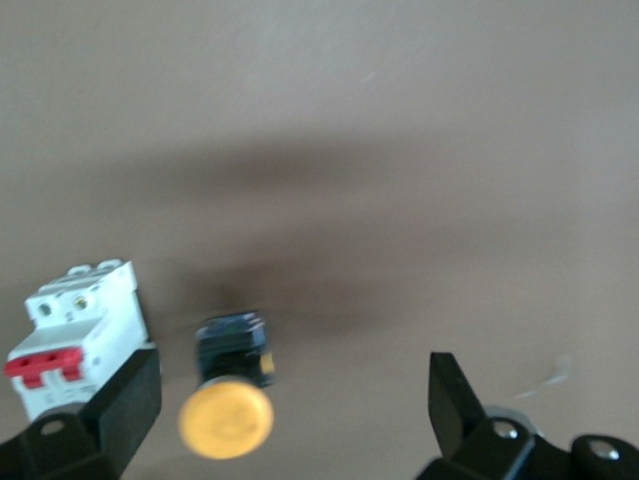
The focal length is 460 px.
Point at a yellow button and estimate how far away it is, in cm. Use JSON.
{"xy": [225, 417], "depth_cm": 20.3}
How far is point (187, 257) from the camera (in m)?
0.267
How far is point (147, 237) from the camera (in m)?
0.263
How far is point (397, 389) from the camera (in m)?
0.295
